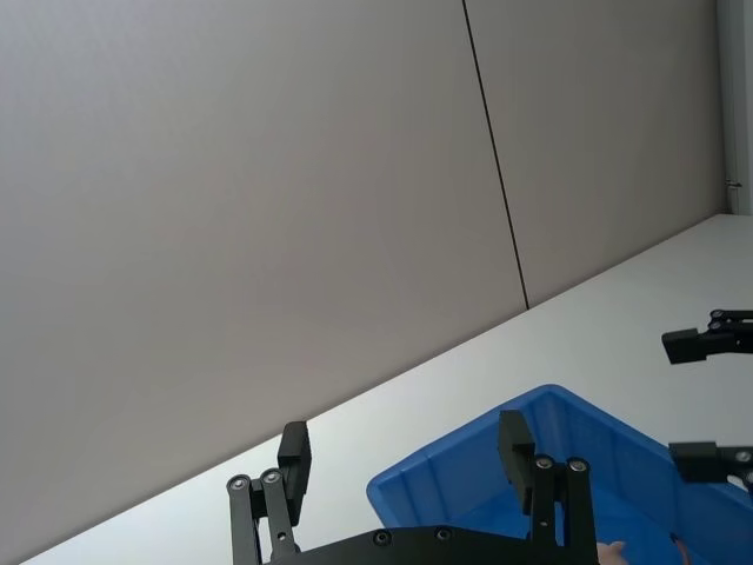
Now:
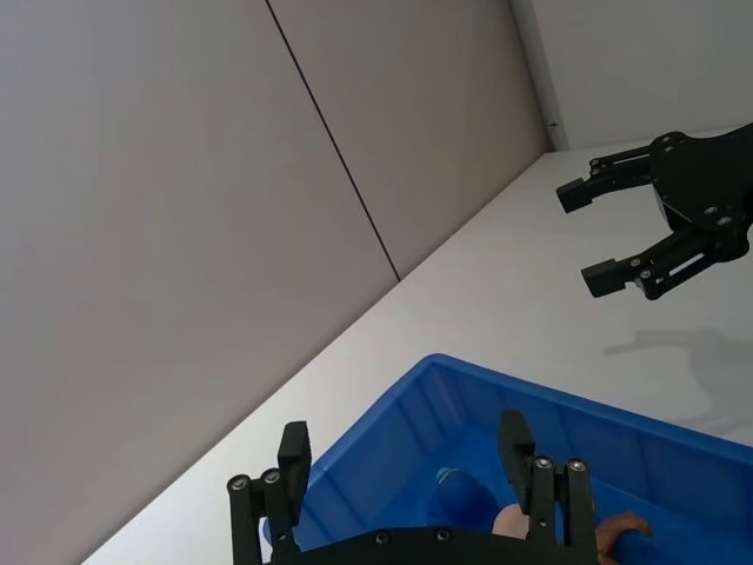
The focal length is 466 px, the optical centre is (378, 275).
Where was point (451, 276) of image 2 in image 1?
[583, 316]
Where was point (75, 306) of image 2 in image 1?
[252, 260]
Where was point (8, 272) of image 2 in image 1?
[214, 221]
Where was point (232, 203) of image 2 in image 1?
[394, 201]
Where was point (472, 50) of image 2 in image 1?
[662, 93]
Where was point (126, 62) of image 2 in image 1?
[339, 67]
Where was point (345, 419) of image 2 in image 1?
[448, 421]
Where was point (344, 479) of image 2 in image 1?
[442, 470]
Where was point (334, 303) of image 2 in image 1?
[461, 313]
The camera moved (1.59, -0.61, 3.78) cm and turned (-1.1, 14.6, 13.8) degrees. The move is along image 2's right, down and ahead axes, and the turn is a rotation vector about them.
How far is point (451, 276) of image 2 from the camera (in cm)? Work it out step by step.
In image 1: (583, 316)
Lens distortion: small
Corrected for the turn = (583, 316) rotated by (1.1, -14.6, -13.8) degrees = (456, 272)
Parallax in x = 456 - 451 = 5 px, too small to triangulate
Depth: about 62.6 cm
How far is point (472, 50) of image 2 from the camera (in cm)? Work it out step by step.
In image 1: (662, 93)
Lens distortion: small
Corrected for the turn = (662, 93) rotated by (1.1, -14.6, -13.8) degrees = (475, 58)
Parallax in y = 58 - 50 = 8 px, too small to triangulate
Depth: about 73.3 cm
